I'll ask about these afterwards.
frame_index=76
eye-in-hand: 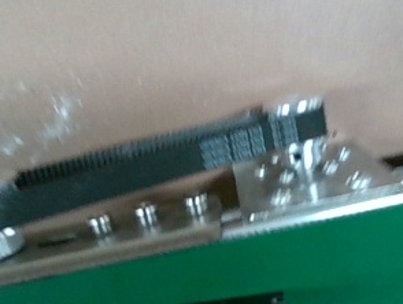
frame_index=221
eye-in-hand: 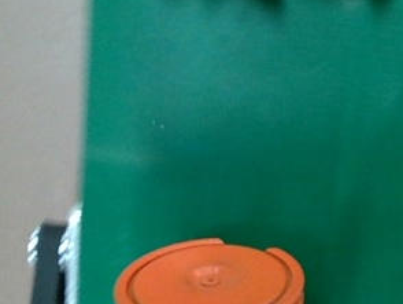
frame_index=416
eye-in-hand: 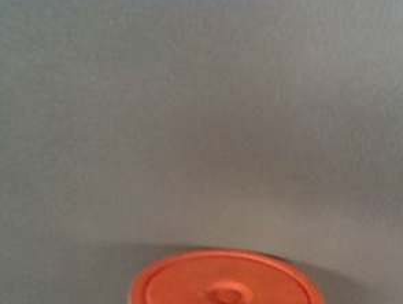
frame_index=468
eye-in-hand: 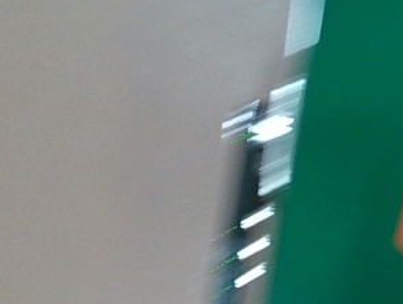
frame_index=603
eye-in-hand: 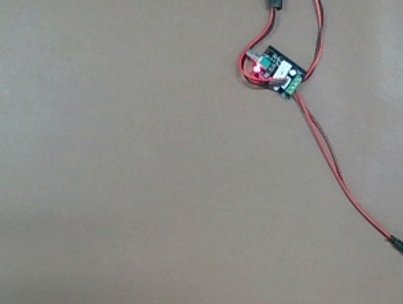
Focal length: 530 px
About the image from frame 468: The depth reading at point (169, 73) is 29.9 cm.
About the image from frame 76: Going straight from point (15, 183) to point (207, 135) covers 5.8 cm.
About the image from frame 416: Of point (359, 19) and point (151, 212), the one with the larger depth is point (151, 212).
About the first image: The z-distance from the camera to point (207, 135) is 17.1 cm.
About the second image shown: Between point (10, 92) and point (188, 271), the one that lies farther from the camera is point (10, 92).
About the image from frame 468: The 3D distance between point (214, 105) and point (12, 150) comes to 12.5 cm.
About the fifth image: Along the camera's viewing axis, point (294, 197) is 57.7 cm out.
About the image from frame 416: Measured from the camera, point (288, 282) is 12.8 cm away.
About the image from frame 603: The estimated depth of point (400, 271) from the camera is 56.9 cm.
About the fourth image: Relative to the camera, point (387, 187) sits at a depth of 21.1 cm.
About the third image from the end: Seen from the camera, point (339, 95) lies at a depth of 12.7 cm.
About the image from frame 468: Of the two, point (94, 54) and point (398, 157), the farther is point (94, 54).
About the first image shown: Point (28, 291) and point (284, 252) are 7.6 cm apart.
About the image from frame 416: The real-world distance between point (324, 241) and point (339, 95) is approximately 3.9 cm.
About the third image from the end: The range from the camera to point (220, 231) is 14.2 cm.
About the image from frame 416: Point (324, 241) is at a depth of 13.9 cm.
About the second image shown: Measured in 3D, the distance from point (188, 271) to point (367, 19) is 10.8 cm.
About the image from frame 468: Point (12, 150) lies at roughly 32.8 cm from the camera.
